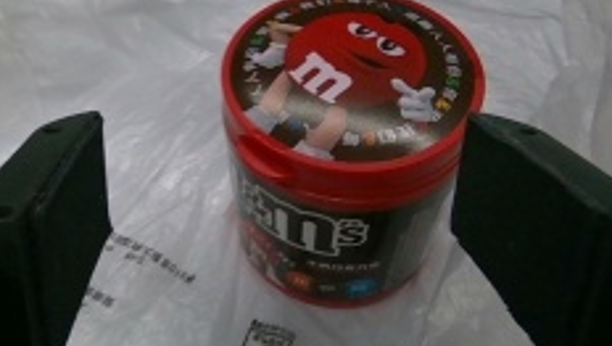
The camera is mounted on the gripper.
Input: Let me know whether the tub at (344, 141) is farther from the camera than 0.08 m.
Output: yes
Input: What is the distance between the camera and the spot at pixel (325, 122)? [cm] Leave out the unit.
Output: 13.2
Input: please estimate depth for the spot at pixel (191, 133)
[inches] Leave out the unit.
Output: 8.6
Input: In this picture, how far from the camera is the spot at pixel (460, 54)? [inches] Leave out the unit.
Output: 5.8
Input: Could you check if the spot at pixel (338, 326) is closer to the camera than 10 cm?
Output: no
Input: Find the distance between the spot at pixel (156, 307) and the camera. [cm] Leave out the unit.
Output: 17.7
